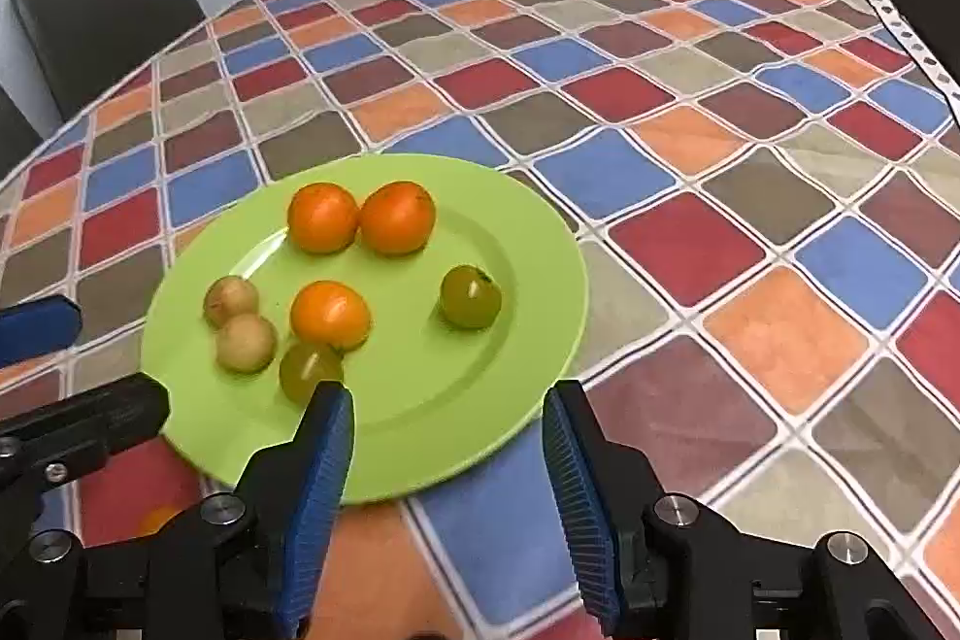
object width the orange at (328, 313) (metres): 0.037
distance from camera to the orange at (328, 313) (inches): 10.3
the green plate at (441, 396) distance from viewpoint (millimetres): 246
